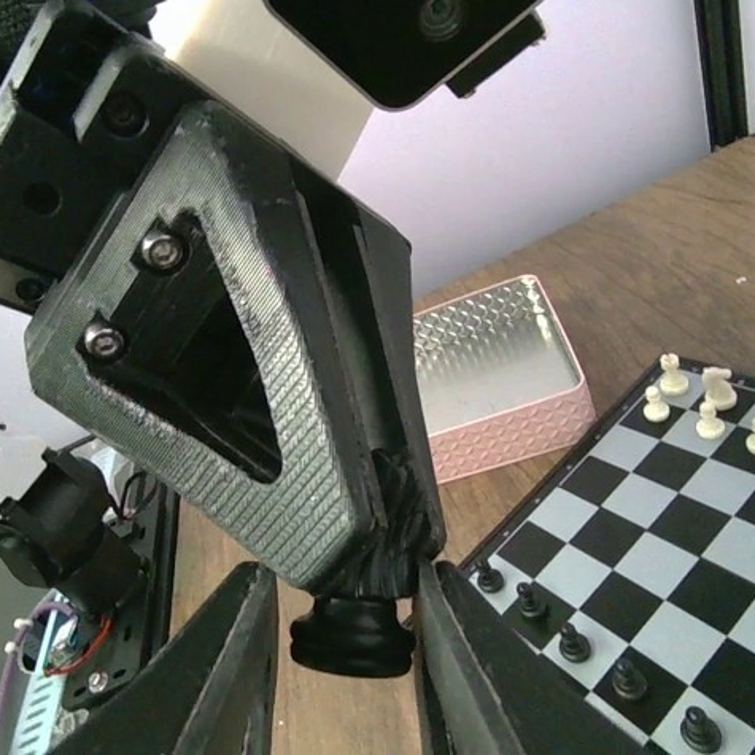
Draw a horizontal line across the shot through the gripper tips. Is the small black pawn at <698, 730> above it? No.
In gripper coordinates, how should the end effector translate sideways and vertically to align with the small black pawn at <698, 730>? It's 156 mm to the right and 183 mm down in the gripper's frame.
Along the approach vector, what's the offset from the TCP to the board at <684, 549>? 199 mm from the fingertips.
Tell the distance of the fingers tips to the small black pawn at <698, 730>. About 264 mm straight-line.
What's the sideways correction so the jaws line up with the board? Estimate: 190 mm to the right.
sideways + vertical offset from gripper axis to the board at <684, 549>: Aligning the claw with the board at <684, 549> in the gripper frame takes 190 mm to the right and 161 mm down.
